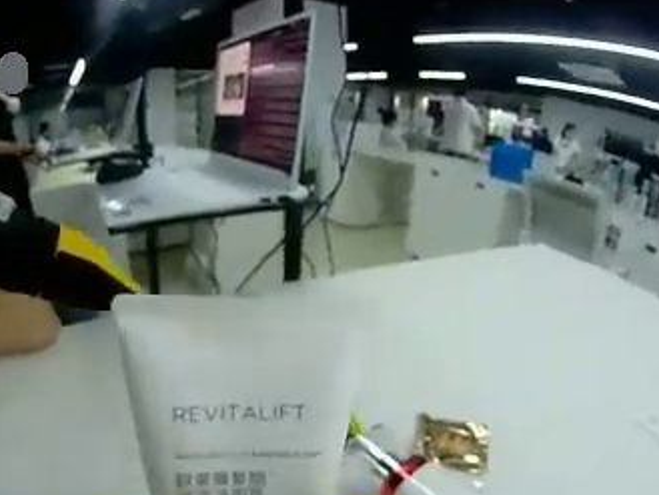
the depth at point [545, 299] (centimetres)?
65cm
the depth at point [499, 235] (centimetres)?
244cm
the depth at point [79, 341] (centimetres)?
41cm
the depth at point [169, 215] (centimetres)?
47cm
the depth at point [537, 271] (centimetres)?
80cm
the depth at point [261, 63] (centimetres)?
61cm
